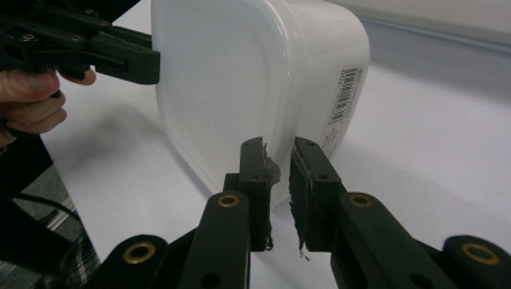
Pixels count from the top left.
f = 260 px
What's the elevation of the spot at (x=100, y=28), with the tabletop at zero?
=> 9.6 centimeters
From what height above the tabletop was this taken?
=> 17.0 centimeters
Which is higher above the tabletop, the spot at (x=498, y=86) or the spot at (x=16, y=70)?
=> The spot at (x=16, y=70)
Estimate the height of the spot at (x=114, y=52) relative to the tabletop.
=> 9.6 centimeters
